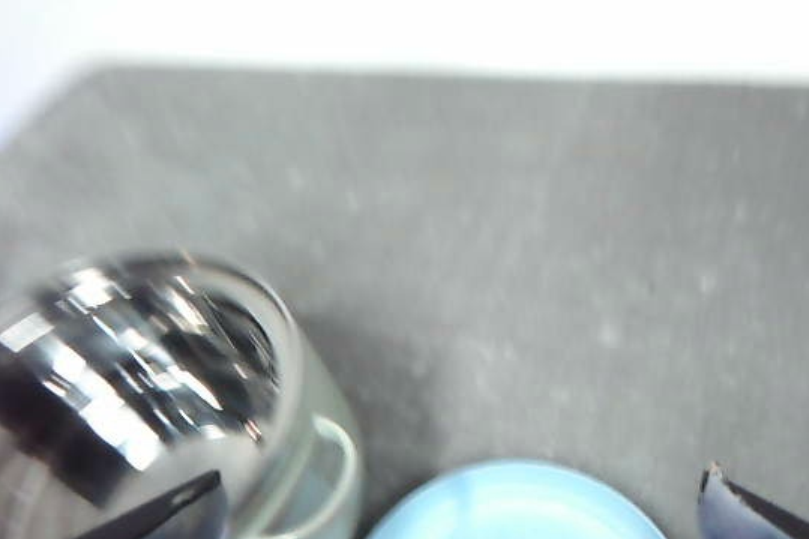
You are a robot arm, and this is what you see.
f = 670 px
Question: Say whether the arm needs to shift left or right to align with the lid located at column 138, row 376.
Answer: Left, I think.

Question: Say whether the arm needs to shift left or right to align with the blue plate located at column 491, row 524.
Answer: Right, I think.

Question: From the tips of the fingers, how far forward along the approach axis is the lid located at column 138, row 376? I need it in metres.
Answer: Something like 0.30 metres.

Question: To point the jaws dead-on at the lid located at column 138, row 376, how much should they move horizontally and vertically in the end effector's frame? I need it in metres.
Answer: It's 0.22 metres to the left and 0.10 metres down in the gripper's frame.

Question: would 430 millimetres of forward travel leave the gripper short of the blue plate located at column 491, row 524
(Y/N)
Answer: N

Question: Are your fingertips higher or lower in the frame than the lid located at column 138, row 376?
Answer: The fingertips are lower in the frame.

